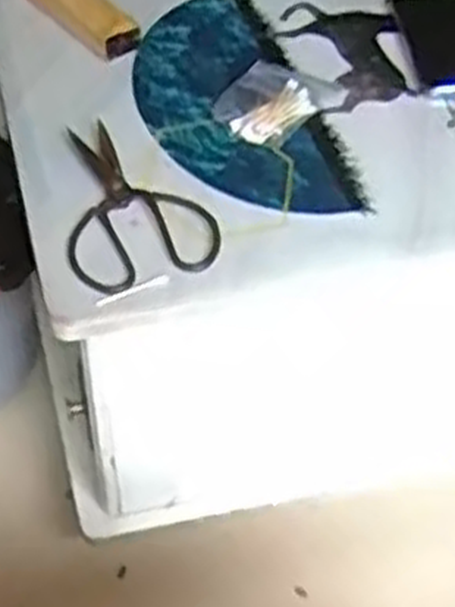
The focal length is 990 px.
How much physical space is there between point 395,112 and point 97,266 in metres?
0.322

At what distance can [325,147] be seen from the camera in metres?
0.863

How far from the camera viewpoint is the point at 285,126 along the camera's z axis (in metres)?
0.877

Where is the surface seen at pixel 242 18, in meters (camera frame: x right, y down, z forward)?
(0.014, -0.286, 1.013)

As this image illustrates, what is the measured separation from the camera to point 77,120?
0.887 metres

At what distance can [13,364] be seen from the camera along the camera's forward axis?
3.823 feet

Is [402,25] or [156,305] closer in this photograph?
[156,305]

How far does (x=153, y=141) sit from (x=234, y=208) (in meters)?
0.109

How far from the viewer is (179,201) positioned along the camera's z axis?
2.634 ft

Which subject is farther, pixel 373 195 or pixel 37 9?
pixel 37 9

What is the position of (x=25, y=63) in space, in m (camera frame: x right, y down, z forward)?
(-0.192, -0.228, 0.935)

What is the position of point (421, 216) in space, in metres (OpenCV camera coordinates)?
(0.154, -0.069, 0.812)

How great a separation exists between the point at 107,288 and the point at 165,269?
0.150 ft

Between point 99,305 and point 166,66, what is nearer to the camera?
point 99,305

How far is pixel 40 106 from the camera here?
2.933 ft

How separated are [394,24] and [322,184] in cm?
25.4

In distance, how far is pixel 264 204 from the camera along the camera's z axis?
824mm

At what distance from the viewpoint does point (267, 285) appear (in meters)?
0.769

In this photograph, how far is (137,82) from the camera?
3.038 feet

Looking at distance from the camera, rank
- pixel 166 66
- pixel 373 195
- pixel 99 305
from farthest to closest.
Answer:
pixel 166 66
pixel 373 195
pixel 99 305

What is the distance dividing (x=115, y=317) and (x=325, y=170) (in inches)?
9.09

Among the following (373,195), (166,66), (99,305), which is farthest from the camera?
(166,66)

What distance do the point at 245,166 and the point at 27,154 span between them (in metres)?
0.188
